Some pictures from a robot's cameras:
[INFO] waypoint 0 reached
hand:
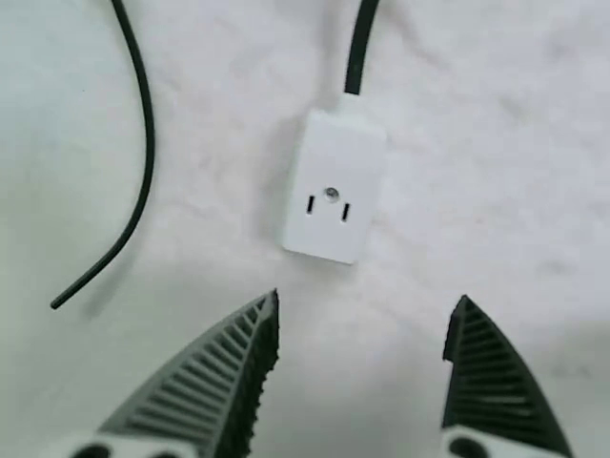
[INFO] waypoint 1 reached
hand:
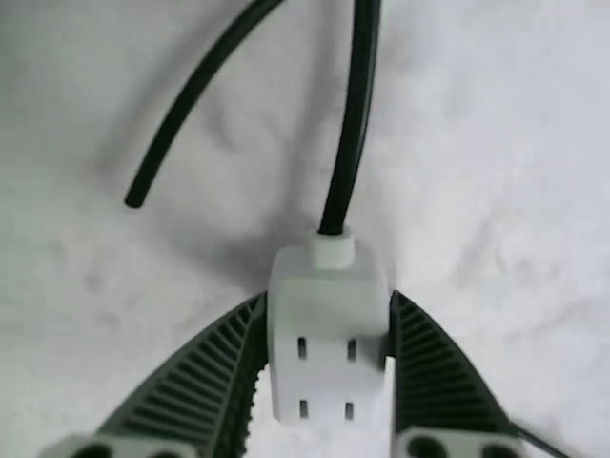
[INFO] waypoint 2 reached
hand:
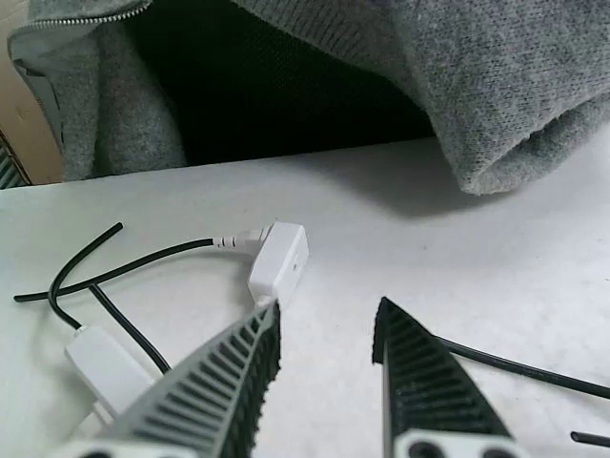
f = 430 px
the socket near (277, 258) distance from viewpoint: 24 cm
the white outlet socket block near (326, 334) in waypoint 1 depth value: 10 cm
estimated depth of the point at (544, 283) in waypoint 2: 23 cm
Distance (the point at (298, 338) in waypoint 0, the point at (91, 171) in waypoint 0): 10 cm
